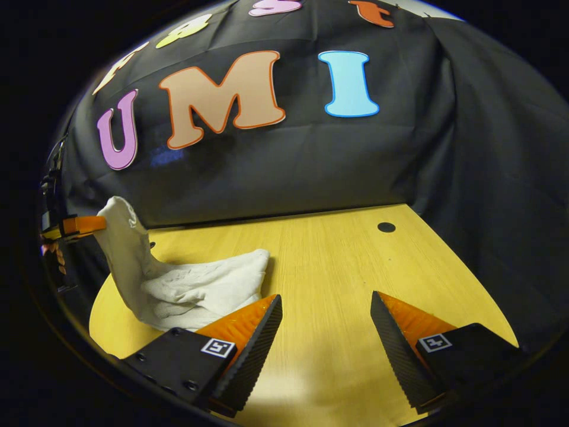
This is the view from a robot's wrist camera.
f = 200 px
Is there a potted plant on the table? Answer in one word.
No
Which lies at a shorter distance from the camera: the point at (447, 134) or the point at (457, 306)?
point at (457, 306)
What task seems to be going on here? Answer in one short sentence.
A piece of white cloth is being handled, perhaps to fold it.
Which is farther out, the point at (240, 211) or the point at (197, 154)?
point at (240, 211)
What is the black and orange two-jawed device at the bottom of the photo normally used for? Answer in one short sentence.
It is used for grasping and holding objects.
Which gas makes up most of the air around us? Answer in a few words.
Nitrogen gas
In this picture, how far from the camera is the wooden table seen at (329, 249), in cm? Digits only.
50.3
